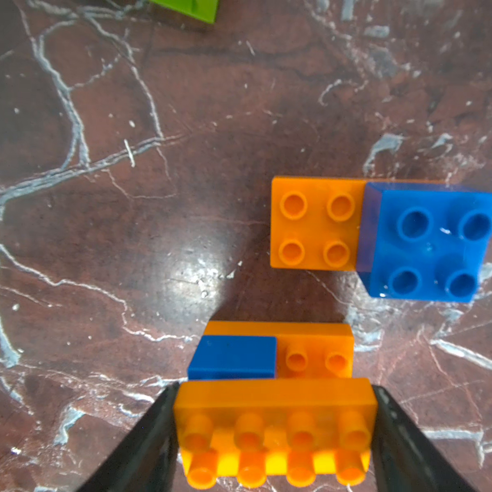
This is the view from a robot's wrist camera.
State the distance between the gripper fingertips and the oblong orange lego brick near (272,394). Answer in cm.
approximately 1.1 cm
Gripper frame: the blue square brick near (384,238)'s up/down offset from the tool axis (cm)?
up: 5.2 cm
Is the blue square brick near (384,238) beyond where the jaws end up after a 3 cm advance along their pointing direction? (Y/N)
N
The blue square brick near (384,238) — left of the gripper or not? (Y/N)
N
